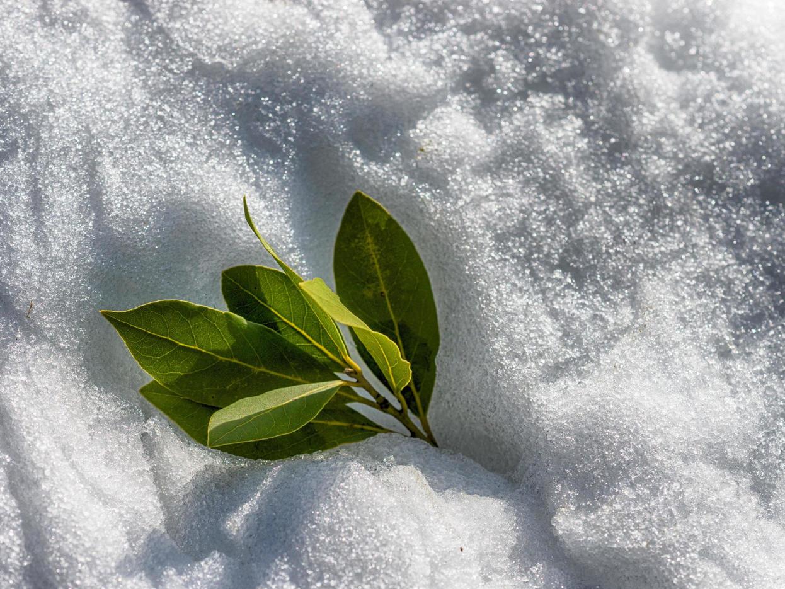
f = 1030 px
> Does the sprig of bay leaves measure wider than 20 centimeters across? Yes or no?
no
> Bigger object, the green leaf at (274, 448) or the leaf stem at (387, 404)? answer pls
green leaf
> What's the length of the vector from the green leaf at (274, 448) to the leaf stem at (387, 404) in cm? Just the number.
4.4
